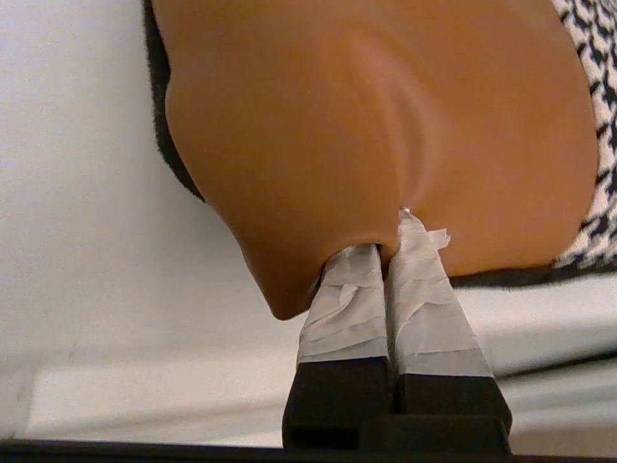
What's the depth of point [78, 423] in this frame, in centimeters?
58.1
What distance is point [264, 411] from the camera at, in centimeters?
66.7
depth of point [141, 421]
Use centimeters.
60.7
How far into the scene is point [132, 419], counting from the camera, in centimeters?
60.5
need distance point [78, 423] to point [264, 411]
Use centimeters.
25.8
